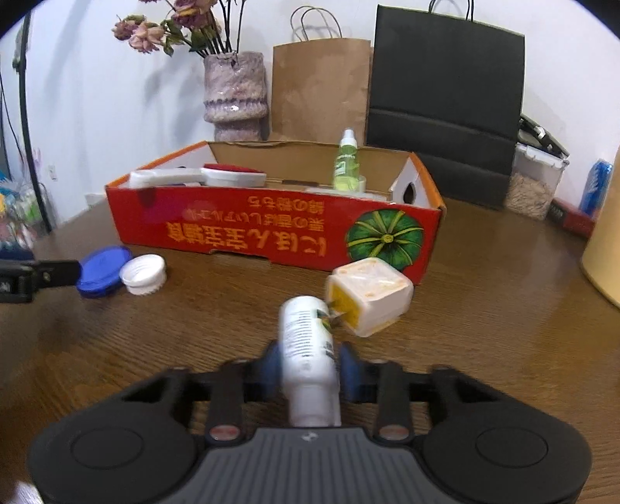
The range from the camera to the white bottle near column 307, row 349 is 12.9cm.
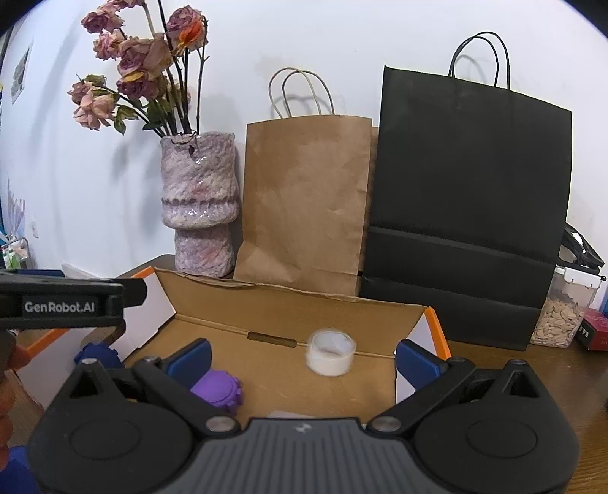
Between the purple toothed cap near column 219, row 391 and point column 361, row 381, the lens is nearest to the purple toothed cap near column 219, row 391.
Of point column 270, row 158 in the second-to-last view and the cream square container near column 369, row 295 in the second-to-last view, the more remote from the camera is point column 270, row 158 in the second-to-last view.
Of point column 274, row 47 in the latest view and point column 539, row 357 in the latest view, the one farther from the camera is point column 274, row 47 in the latest view.
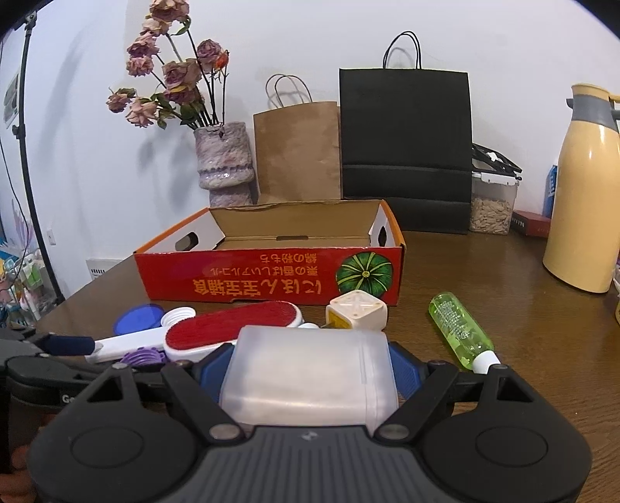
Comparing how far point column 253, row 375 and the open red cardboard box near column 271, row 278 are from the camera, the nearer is point column 253, row 375.
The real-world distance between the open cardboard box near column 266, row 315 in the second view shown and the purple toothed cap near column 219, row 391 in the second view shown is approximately 11.2cm.
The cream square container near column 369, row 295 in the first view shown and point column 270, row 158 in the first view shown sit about 33.2cm from each other.
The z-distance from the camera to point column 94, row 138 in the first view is 76.8cm.
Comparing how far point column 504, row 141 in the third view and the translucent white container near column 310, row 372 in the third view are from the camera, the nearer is the translucent white container near column 310, row 372 in the third view.
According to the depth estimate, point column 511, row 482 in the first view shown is 3.3cm from the camera.
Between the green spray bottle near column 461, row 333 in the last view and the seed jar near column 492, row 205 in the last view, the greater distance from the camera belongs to the seed jar.
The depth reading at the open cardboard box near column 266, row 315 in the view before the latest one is 31.1cm.
